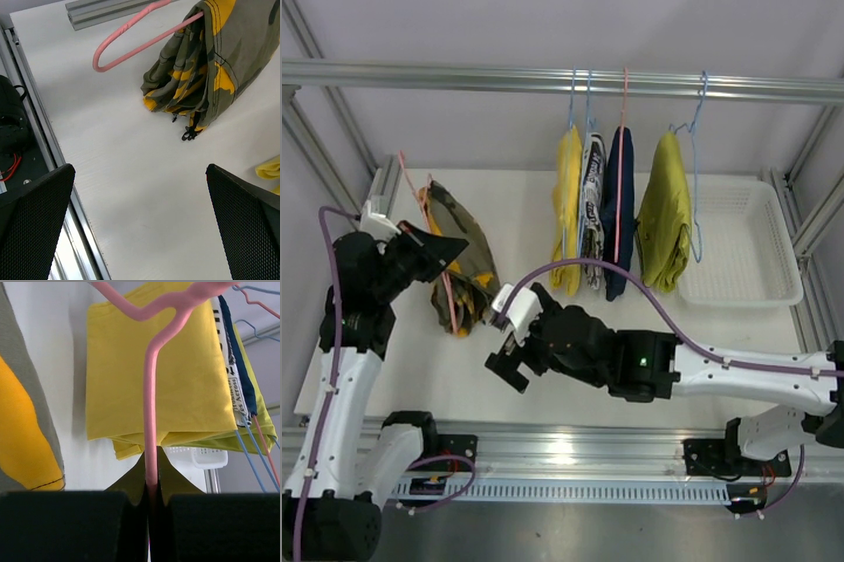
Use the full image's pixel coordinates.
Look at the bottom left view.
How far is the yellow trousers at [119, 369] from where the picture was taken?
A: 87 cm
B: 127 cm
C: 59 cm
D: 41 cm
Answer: D: 41 cm
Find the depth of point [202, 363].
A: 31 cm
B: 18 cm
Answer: A: 31 cm
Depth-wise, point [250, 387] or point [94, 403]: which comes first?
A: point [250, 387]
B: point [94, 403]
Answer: A: point [250, 387]
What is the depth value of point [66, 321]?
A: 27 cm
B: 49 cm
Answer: B: 49 cm
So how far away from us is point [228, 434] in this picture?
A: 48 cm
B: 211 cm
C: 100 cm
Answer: A: 48 cm
